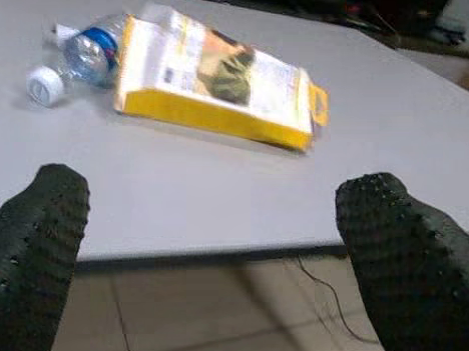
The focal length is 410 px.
**In three-dimensional space, how far apart are the package at (187, 75) and the bottle at (84, 57)? Answer in a sentence.**
That's roughly 3.9 inches.

**Would a ruler show the package at (187, 75) as wider than 5 inches? (yes/no)**
No.

